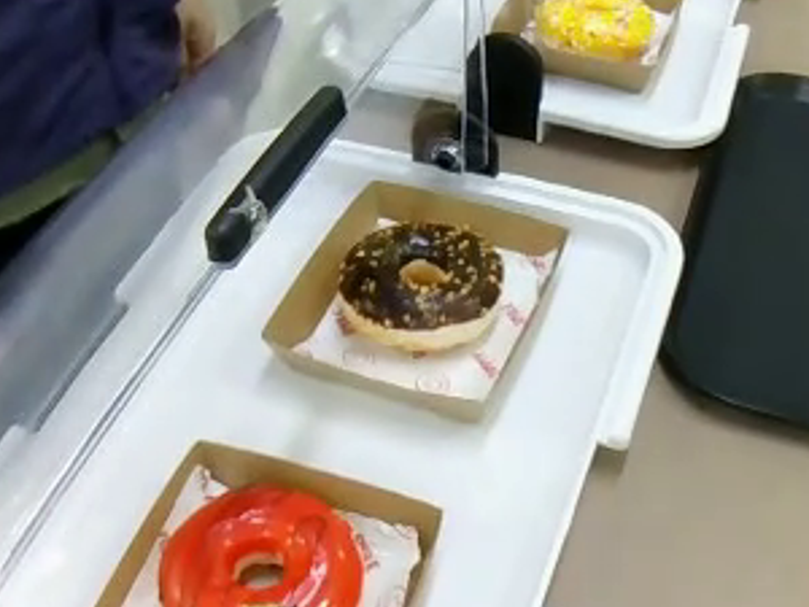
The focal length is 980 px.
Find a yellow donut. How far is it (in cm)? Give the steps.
Position in the image: (591, 20)
Endpoints: (537, 21), (653, 21)
Span in pixels = 653 - 537 = 116 px
True span: about 9.2 cm
Distance = focal length * true span / span in pixels = 980 * 9.2 / 116 = 77.7 cm
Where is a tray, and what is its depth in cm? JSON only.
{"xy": [680, 109], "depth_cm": 70.4}
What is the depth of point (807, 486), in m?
0.490
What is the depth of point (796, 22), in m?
0.816
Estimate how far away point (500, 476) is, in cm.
48.8
